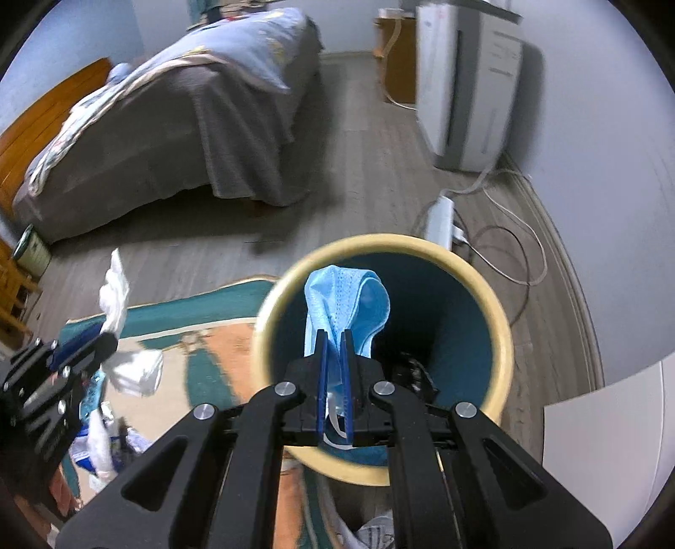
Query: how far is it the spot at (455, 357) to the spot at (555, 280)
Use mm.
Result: Estimated: 470 mm.
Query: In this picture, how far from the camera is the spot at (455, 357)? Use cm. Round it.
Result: I'd estimate 31 cm.
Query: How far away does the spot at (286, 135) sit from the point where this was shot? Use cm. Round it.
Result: It's about 74 cm away.
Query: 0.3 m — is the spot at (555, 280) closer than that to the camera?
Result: No.
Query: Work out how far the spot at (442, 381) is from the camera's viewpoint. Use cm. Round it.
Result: Close to 35 cm.
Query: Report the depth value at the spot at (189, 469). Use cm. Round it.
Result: Maybe 4 cm.
